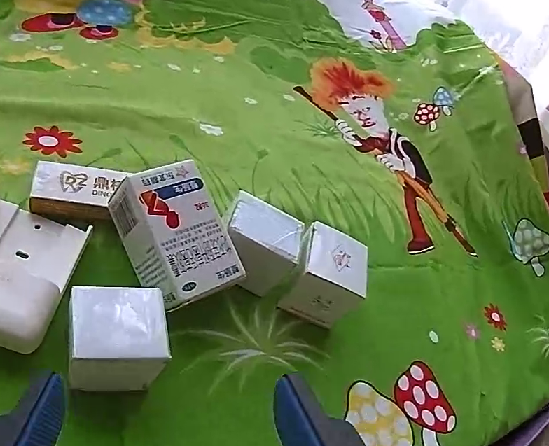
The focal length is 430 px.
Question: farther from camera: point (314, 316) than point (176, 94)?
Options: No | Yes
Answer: No

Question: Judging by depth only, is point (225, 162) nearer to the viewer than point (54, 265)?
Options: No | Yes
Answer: No

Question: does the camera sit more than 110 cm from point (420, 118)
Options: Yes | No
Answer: No

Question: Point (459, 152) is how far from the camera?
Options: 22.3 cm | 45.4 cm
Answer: 45.4 cm

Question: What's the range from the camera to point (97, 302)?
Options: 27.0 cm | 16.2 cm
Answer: 16.2 cm

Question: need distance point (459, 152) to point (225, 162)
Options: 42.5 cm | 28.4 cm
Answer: 28.4 cm

